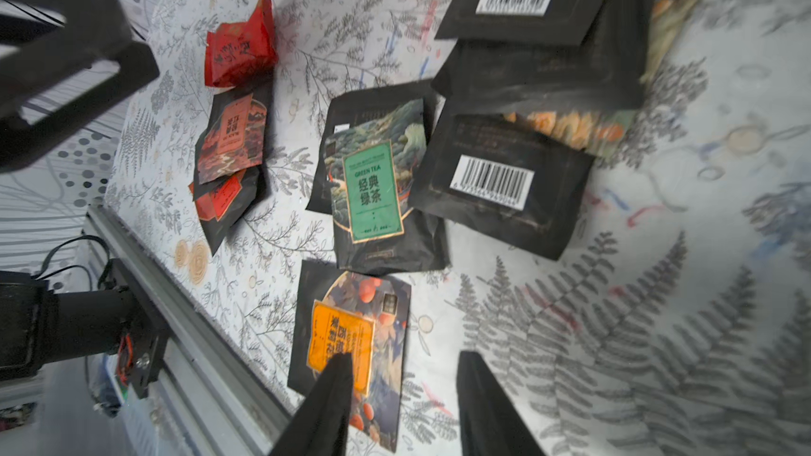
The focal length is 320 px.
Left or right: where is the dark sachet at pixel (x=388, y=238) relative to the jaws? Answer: Left.
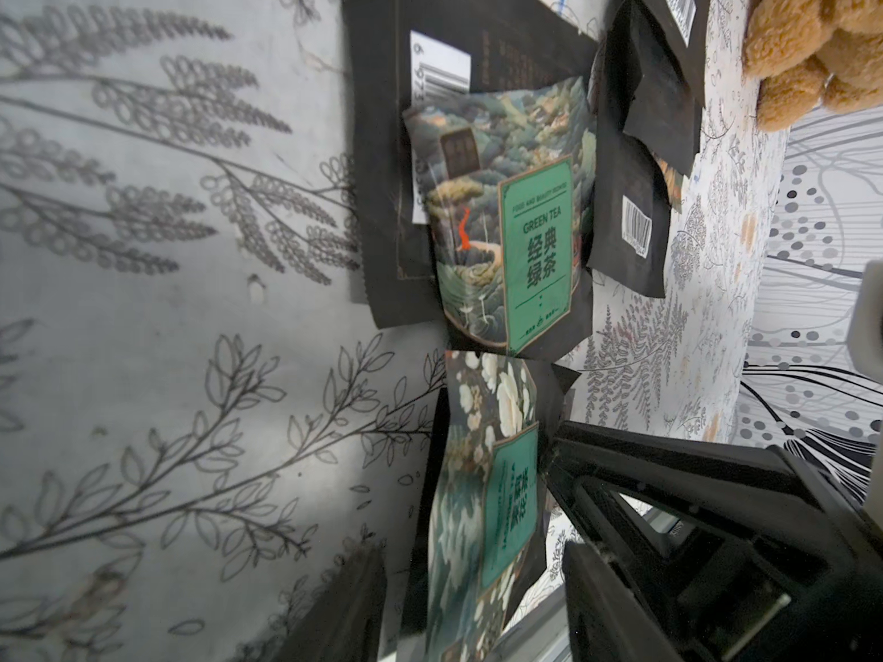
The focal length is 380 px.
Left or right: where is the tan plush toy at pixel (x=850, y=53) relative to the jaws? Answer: Right.
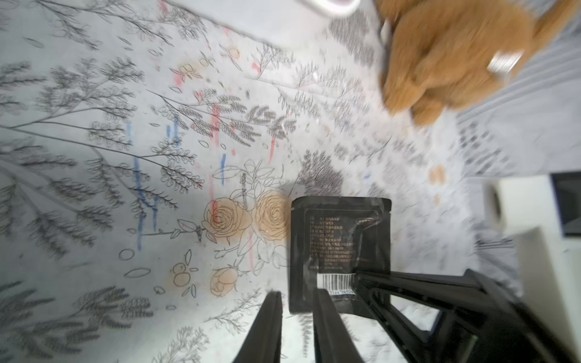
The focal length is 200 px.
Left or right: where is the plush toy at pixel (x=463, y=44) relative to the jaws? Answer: Right.
